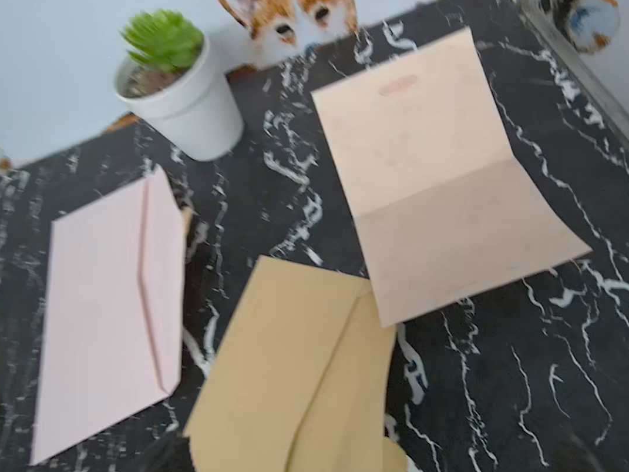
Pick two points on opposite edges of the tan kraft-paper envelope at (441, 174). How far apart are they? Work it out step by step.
Real size ≈ 19.0 cm
Endpoints: (395, 60), (487, 289)
Apparent size = sqrt((487 - 395)^2 + (289 - 60)^2) = 247 px
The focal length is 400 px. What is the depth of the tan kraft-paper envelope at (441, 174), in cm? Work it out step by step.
Distance = focal length * real size / apparent size = 400 * 19.0 / 247 = 30.8 cm
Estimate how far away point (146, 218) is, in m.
0.379
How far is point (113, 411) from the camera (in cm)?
29.3
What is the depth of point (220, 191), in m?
0.377
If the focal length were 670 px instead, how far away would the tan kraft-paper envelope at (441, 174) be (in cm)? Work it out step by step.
Distance = focal length * real size / apparent size = 670 * 19.0 / 247 = 51.5 cm
